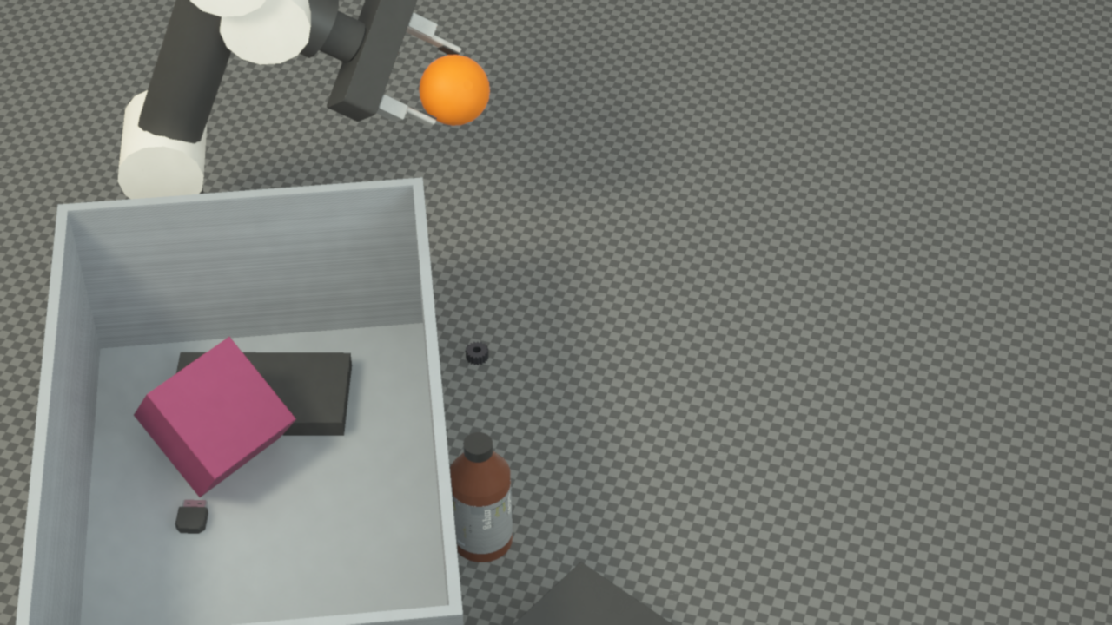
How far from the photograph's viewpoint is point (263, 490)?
2206 millimetres

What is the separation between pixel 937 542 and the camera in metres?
2.154

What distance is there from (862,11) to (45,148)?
1.127 m

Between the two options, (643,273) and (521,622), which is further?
(643,273)

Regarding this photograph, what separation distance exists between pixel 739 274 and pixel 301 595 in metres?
0.687

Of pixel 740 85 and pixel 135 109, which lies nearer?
pixel 135 109

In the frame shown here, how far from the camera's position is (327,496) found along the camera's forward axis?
2.200 metres

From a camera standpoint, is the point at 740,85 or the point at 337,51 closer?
the point at 337,51

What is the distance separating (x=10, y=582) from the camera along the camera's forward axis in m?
2.123

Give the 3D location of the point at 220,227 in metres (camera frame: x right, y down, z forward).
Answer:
(-0.374, -0.094, 2.247)

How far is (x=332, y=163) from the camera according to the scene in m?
2.595

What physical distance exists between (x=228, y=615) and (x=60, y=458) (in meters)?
0.236

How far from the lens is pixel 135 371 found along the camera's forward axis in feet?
7.652

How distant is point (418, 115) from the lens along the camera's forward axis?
227.6 cm

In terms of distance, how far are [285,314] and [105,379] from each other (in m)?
0.218

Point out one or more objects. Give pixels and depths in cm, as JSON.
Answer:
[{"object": "plug", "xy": [192, 516], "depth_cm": 216.4}, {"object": "bottle", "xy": [481, 501], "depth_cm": 206.7}]

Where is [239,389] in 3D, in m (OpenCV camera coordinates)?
(-0.342, 0.083, 2.179)

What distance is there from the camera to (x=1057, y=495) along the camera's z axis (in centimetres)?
220.0
